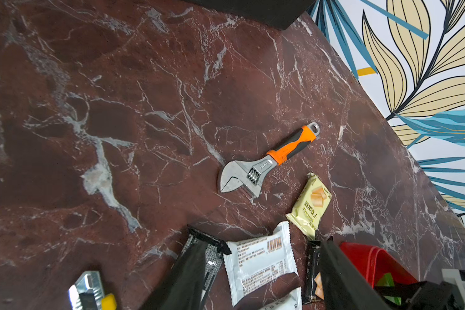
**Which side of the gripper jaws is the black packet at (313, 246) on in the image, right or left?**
right

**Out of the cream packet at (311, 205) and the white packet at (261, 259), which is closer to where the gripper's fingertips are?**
the white packet

